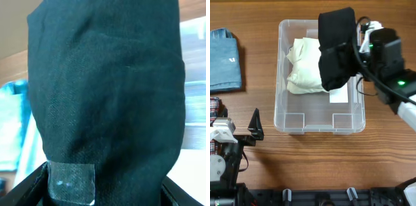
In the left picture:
Verify: point column 169, row 90 has smaller depth from the camera than point column 22, row 99. Format: JSON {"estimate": true}
Is the gap between the camera and point column 178, row 103 smaller than 10 cm? Format: JSON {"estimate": true}
Find the depth of the pale strip located at column 69, row 182. Give it in centimetres. A rough figure will do. Format: JSON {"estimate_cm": 7}
For this image, determine the depth of point column 152, row 15. Give it in centimetres. A rough figure will do. Format: JSON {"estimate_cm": 8}
